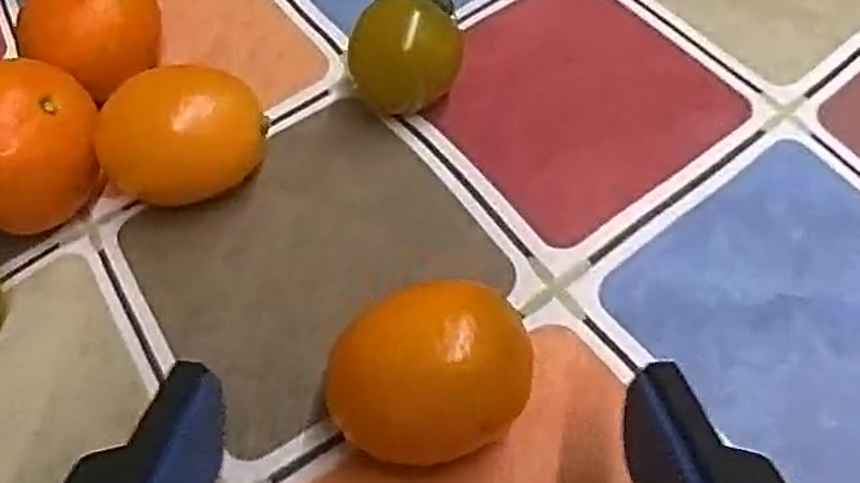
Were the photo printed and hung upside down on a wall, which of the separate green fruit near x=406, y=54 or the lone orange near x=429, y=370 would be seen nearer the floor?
the separate green fruit

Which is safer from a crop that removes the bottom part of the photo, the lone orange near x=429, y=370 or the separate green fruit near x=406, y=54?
the separate green fruit

